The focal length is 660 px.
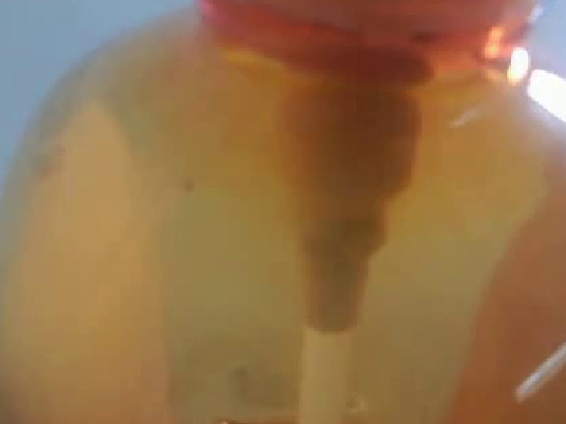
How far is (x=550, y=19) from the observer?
3.074 ft

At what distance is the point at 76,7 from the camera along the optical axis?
48.4 centimetres

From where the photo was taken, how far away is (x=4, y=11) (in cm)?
45.0

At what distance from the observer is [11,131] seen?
48.5 cm

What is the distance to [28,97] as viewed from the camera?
19.13 inches

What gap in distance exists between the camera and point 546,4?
38.60 inches

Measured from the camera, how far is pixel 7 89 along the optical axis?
1.547 feet
